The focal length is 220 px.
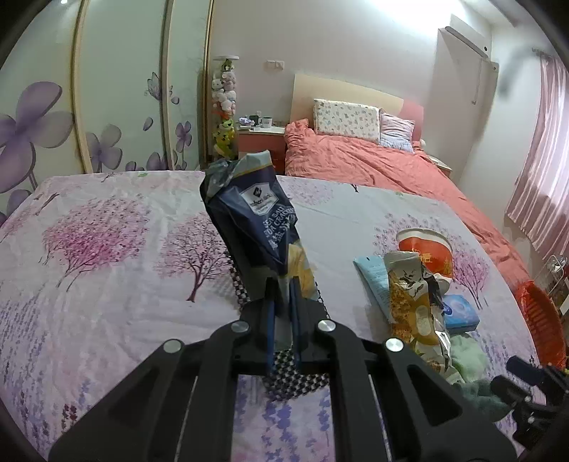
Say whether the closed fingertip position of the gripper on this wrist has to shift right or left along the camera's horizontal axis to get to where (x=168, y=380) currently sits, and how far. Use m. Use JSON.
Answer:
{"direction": "left", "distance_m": 0.032}

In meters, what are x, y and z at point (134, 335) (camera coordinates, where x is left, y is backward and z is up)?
(0.130, -0.142, -0.091)

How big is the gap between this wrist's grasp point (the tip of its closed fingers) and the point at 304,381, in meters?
0.081

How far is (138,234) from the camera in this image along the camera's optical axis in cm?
24.1

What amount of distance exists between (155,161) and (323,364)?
4.914 ft

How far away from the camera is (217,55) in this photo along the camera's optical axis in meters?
1.509

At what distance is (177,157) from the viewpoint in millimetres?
1482

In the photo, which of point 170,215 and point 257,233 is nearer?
point 257,233

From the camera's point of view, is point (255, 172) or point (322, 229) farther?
point (322, 229)

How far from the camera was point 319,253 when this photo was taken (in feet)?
0.831

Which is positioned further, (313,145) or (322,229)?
(313,145)

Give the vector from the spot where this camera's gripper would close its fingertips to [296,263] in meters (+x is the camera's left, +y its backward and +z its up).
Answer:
(-0.007, 0.021, 0.019)

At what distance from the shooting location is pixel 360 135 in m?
1.762

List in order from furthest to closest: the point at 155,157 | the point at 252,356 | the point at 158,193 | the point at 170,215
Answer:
the point at 155,157 > the point at 158,193 > the point at 170,215 > the point at 252,356

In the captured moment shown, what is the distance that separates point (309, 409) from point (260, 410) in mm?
35

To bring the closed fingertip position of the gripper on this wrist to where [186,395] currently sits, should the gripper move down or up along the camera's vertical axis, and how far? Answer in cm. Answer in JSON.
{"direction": "down", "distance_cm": 1.7}

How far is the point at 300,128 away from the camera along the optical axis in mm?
1665

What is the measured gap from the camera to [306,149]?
1.331 m

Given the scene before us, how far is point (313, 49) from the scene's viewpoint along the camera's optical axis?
1.514 metres

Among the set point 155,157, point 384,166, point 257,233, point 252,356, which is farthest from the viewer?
point 384,166

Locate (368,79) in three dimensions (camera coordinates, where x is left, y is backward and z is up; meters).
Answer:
(-0.855, -1.674, 1.536)

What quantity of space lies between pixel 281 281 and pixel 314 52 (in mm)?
2266

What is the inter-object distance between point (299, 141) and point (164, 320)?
4.888ft

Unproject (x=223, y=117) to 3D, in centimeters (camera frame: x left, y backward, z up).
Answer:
(56.1, -178.3, 106.4)

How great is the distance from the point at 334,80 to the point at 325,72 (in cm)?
13.2

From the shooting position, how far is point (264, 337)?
0.228ft

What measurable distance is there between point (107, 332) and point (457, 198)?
1.740 m
